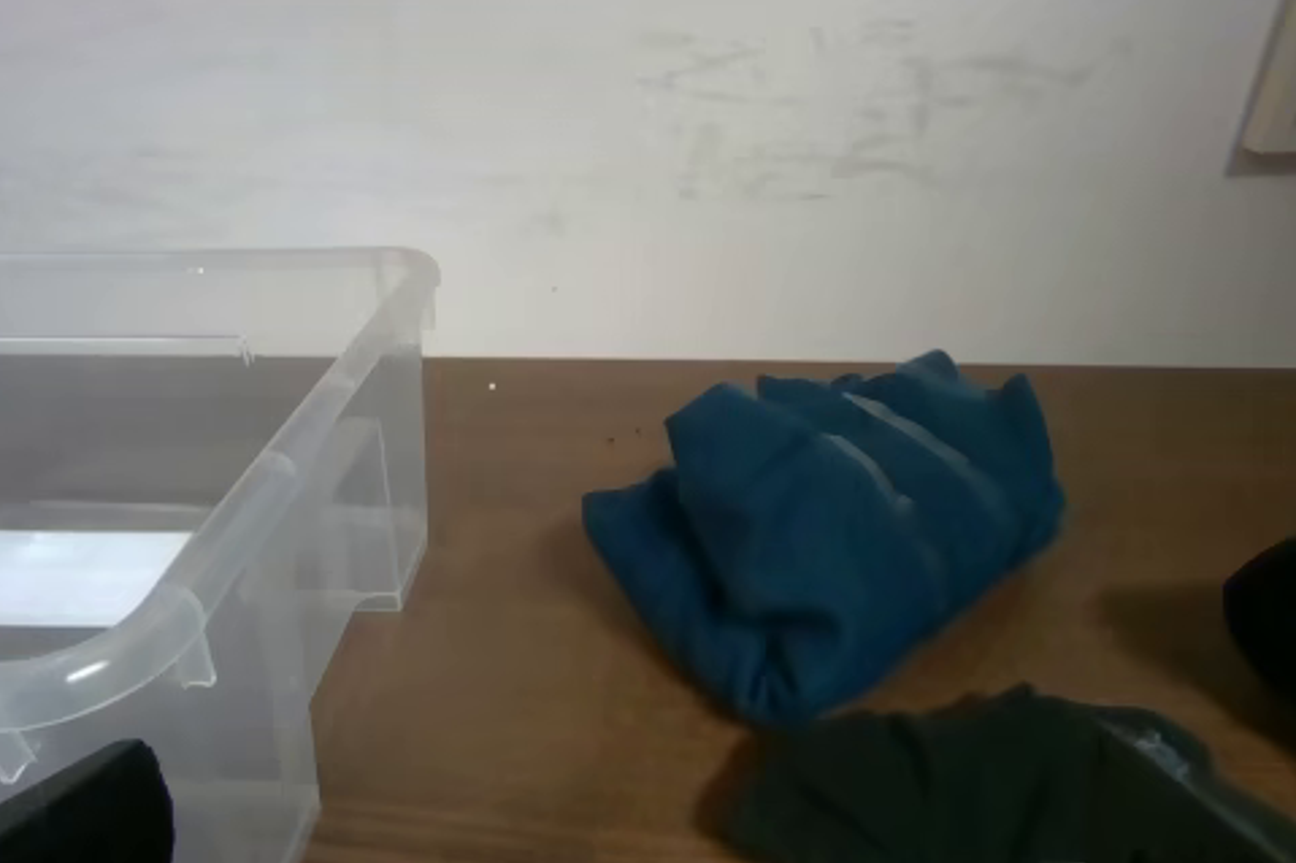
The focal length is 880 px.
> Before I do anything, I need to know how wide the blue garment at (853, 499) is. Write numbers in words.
eleven centimetres
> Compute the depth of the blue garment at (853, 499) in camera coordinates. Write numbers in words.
thirty centimetres
